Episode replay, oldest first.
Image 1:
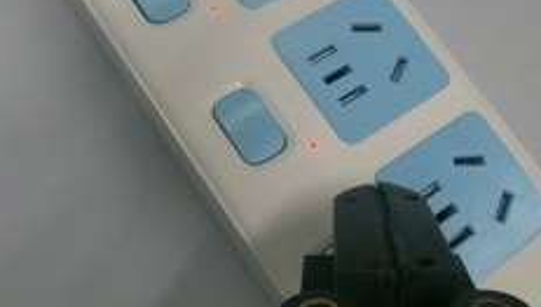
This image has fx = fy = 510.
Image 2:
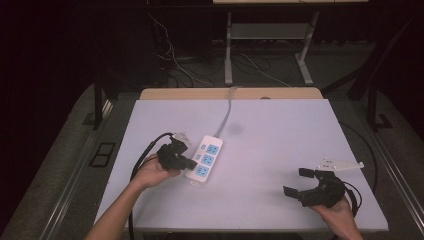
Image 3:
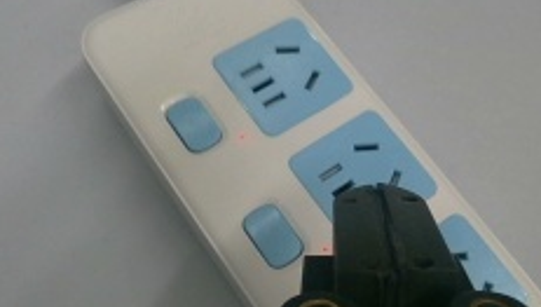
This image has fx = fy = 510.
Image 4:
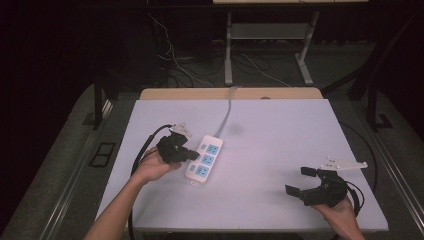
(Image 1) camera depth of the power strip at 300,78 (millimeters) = 125
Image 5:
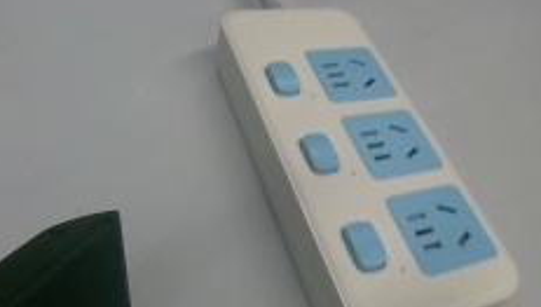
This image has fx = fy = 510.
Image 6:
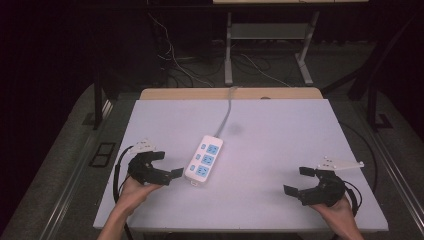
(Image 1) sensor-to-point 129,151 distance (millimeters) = 146
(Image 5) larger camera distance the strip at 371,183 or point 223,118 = point 223,118
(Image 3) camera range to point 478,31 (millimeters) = 213
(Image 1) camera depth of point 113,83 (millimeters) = 153
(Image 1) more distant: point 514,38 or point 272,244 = point 514,38
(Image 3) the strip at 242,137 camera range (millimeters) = 158
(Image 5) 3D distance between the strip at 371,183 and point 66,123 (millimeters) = 129
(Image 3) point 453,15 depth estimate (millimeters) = 216
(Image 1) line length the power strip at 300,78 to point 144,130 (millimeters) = 50
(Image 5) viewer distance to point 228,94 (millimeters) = 246
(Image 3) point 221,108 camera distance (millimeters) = 162
